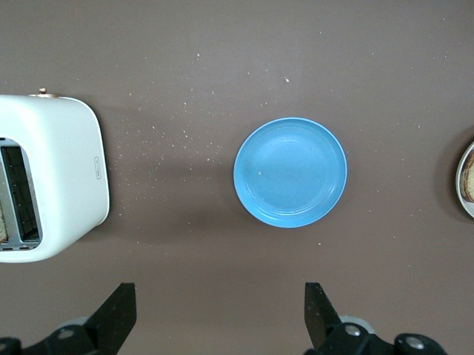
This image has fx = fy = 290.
Question: Sharing only one half of the picture, right or left, which half would mostly show the white toaster? Format: JSON
Answer: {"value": "left"}

Question: If the white toaster were moved to the opposite side of the gripper, would it then be to the right of the gripper from the camera's view? Format: JSON
Answer: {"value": "yes"}

